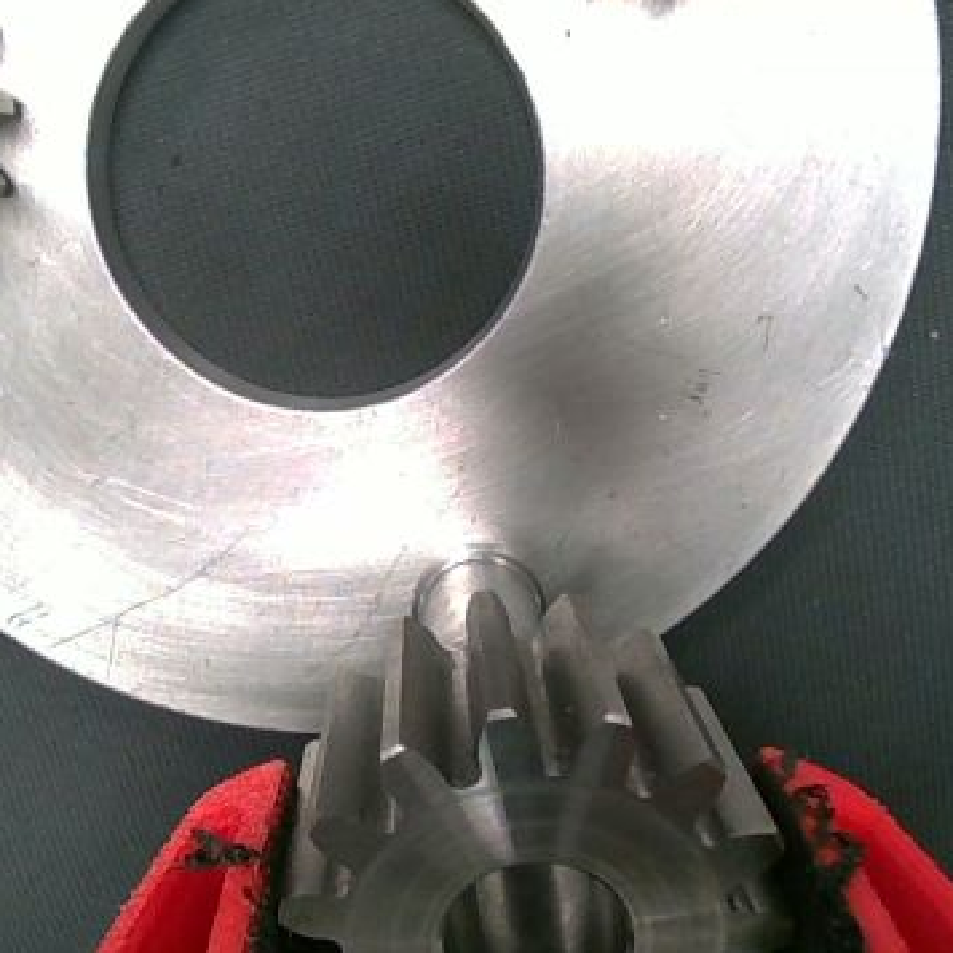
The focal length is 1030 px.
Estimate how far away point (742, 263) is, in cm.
11.8
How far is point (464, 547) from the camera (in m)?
0.128
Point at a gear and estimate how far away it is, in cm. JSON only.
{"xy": [536, 844], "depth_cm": 7.7}
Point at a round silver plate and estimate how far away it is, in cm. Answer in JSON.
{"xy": [191, 542], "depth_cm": 12.8}
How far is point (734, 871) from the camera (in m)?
0.079
